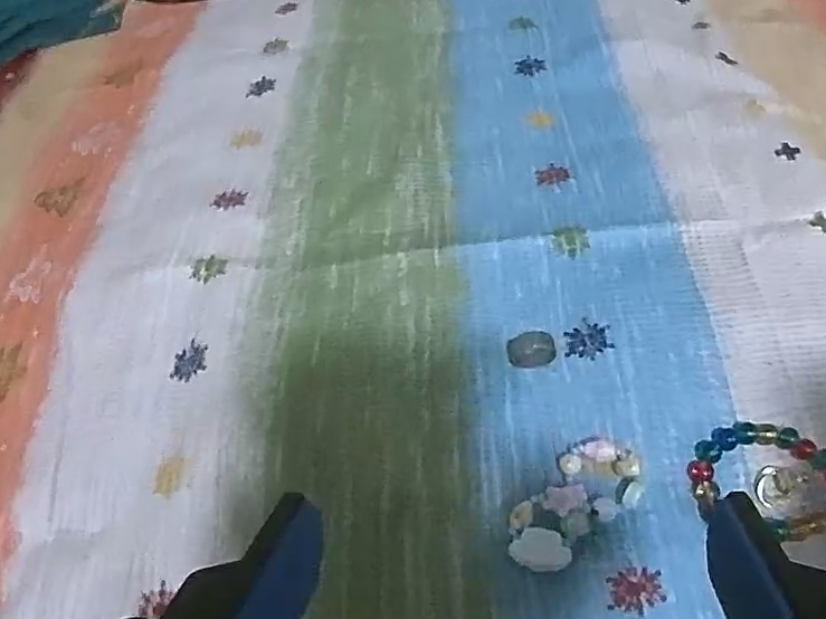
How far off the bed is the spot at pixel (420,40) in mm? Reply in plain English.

Its height is 0 mm.

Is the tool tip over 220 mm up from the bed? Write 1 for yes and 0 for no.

0

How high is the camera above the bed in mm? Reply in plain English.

The camera is at 252 mm.

